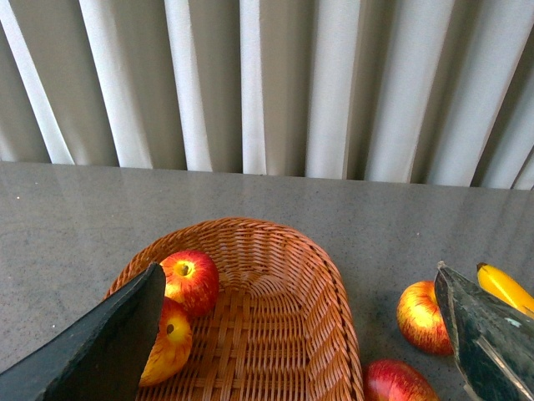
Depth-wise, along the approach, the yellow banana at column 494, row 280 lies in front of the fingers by 8.6 inches.
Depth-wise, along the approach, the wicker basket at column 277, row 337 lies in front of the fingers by 5.9 inches.
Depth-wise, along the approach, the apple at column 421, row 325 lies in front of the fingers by 5.7 inches.
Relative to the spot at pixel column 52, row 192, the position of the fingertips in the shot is lower.
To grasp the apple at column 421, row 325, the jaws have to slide right.
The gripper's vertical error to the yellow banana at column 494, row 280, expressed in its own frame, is 8.1 inches down.
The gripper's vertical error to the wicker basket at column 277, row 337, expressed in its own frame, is 8.7 inches down.
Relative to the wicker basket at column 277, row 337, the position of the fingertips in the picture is higher.
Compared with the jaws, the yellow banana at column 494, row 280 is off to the right.
